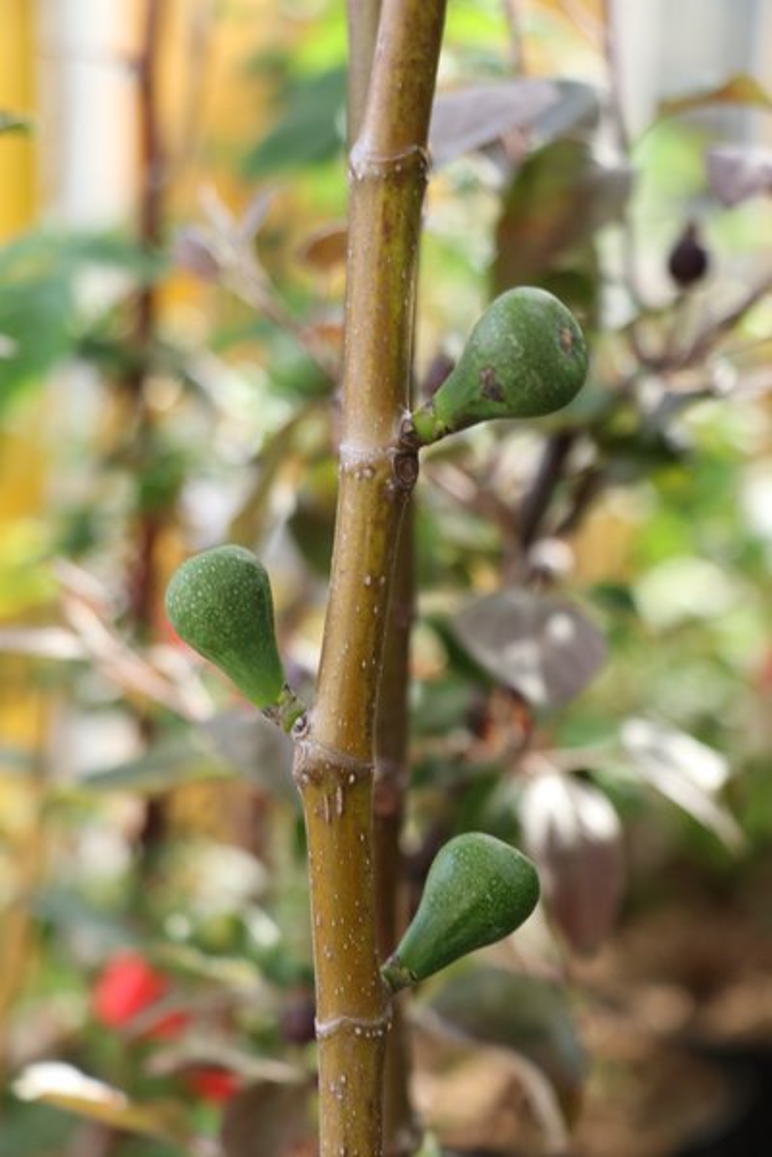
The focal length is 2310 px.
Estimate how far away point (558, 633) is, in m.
0.671
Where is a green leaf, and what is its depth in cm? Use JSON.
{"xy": [303, 128], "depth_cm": 76.5}
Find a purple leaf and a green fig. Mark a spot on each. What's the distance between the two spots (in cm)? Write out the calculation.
Purple leaf: pixel (576, 855), depth ≈ 69.4 cm
Green fig: pixel (510, 367), depth ≈ 47.1 cm
Offset across the image ≈ 13.0 cm
Depth offset = 69.4 - 47.1 = 22.3 cm
Total distance = sqrt(offset across the image^2 + depth offset^2) = sqrt(13.0^2 + 22.3^2) = 25.8 cm
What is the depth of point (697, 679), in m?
1.207
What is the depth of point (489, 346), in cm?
47.3
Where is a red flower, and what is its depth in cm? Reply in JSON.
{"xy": [132, 994], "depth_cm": 94.2}
